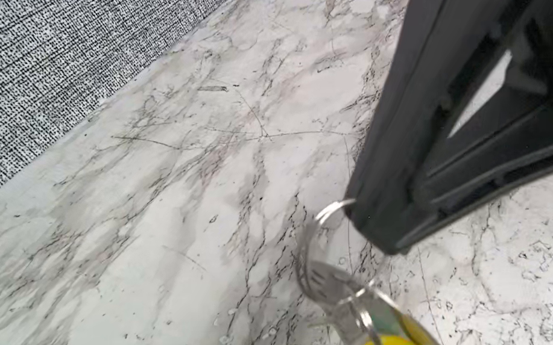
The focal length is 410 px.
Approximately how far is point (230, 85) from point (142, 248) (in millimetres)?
219

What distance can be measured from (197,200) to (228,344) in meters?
0.140

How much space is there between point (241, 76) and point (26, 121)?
10.34 inches

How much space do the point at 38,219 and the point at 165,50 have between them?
0.956ft

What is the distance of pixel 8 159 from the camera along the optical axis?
55.4cm

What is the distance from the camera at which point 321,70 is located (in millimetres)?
474

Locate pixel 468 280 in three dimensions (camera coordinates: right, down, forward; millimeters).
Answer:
(127, 67, 249)

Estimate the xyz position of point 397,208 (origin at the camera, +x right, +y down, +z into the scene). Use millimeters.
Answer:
(27, 7, 85)

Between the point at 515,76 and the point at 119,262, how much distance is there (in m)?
0.345

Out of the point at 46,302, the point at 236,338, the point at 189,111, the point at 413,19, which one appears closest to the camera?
the point at 413,19

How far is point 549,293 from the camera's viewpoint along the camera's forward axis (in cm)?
22.4

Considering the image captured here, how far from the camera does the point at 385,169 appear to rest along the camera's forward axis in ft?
0.266

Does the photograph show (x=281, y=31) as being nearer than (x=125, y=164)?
No

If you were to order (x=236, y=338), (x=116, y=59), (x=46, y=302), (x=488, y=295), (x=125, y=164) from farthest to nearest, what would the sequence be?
1. (x=116, y=59)
2. (x=125, y=164)
3. (x=46, y=302)
4. (x=236, y=338)
5. (x=488, y=295)

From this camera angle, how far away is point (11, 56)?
54.5 centimetres

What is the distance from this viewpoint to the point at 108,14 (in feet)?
2.029

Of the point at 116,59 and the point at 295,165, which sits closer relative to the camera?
the point at 295,165

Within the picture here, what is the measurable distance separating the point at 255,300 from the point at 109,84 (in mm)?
441

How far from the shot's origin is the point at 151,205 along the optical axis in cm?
41.0

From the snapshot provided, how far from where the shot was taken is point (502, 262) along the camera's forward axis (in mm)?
248

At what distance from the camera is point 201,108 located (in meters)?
0.500

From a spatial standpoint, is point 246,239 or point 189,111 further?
point 189,111

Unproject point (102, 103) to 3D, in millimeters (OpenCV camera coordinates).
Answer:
(-216, -85, 583)
